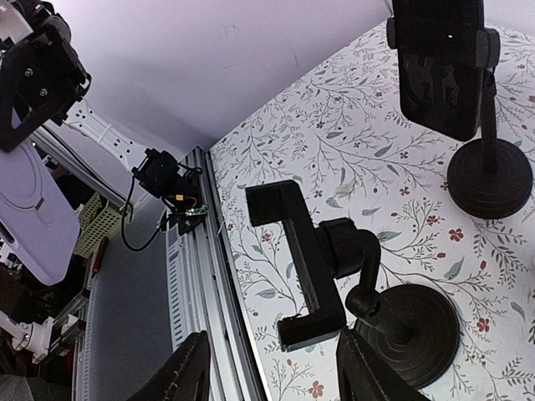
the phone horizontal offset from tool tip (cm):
12.2 right
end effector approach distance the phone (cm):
12.2
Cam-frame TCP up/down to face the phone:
up
